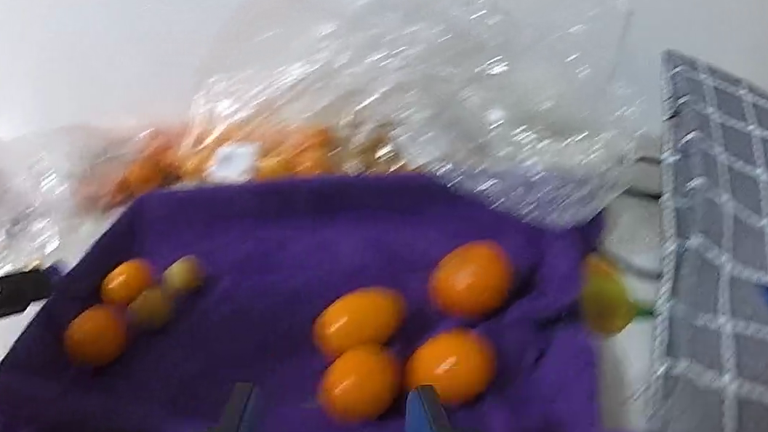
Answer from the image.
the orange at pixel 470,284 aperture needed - 1.8 inches
